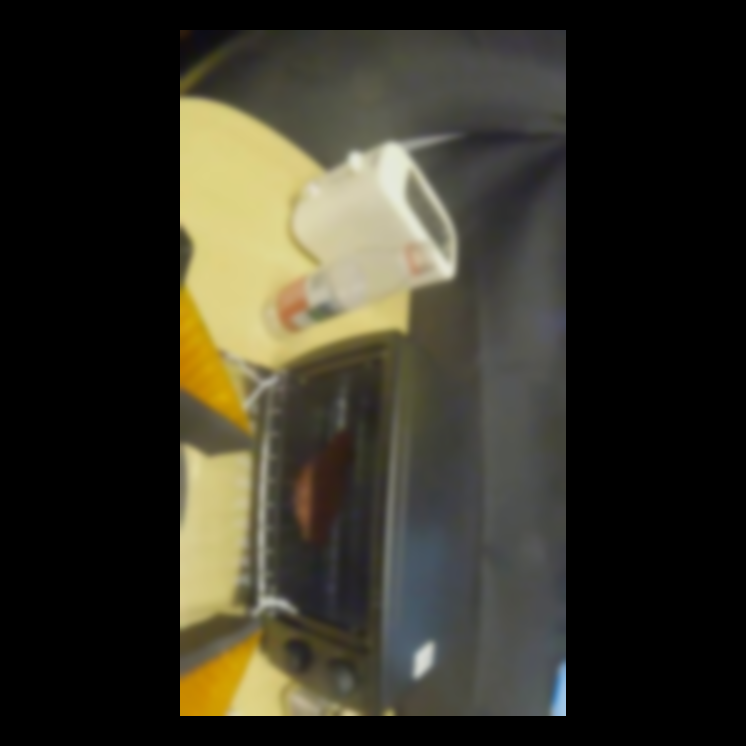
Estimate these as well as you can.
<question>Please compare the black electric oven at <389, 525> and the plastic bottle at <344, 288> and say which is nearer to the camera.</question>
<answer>the black electric oven</answer>
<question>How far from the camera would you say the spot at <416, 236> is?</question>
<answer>47.0 cm</answer>
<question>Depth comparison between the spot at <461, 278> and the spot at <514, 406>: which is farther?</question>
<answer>the spot at <461, 278></answer>
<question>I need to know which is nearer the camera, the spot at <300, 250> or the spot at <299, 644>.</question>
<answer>the spot at <299, 644></answer>
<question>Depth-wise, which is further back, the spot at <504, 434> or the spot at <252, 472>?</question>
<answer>the spot at <504, 434></answer>
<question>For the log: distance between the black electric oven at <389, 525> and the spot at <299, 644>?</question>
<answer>16.5 cm</answer>
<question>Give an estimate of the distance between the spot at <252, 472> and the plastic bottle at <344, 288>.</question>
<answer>22.1 cm</answer>
